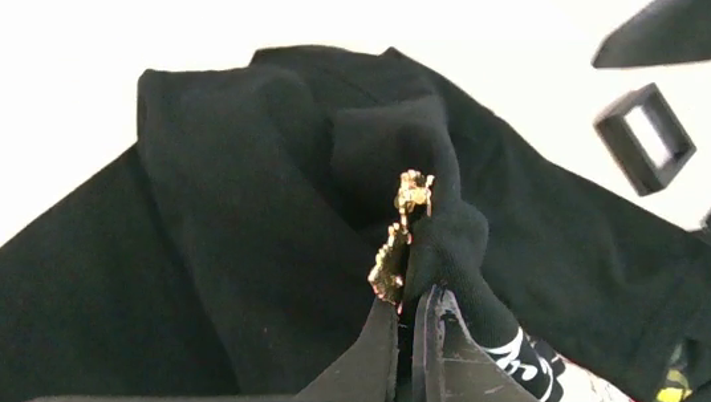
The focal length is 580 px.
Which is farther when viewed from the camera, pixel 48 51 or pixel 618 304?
pixel 618 304

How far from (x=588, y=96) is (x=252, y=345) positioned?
12.93 inches

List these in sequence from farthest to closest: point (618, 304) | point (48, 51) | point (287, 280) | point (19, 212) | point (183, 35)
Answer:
point (618, 304)
point (183, 35)
point (48, 51)
point (19, 212)
point (287, 280)

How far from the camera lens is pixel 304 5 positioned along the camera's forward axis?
35.8 cm

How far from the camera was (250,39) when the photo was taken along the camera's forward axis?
0.338 m

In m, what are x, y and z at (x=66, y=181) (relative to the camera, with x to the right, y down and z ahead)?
(-0.132, -0.009, 0.280)

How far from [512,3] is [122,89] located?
0.931 ft

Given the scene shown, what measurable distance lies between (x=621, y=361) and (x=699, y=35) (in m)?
0.221

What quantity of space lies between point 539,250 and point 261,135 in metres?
0.191

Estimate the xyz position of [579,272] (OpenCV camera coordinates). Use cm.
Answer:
(14.3, 4.6, 35.1)

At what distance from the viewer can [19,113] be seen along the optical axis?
281mm

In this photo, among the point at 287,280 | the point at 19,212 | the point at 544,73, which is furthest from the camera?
the point at 544,73

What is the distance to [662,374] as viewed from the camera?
0.337 metres

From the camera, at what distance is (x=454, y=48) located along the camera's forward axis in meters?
0.395

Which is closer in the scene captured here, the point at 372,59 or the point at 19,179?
the point at 19,179

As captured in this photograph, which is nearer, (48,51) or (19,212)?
(19,212)

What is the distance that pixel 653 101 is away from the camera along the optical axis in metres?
0.448

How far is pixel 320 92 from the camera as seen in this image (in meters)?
0.295

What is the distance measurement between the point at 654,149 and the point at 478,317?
1.244 ft

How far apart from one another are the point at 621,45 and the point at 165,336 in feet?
0.704

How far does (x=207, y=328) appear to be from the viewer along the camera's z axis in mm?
258

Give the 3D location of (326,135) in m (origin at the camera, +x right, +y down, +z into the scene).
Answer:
(-0.011, -0.028, 0.252)

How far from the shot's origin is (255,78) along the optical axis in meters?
0.269
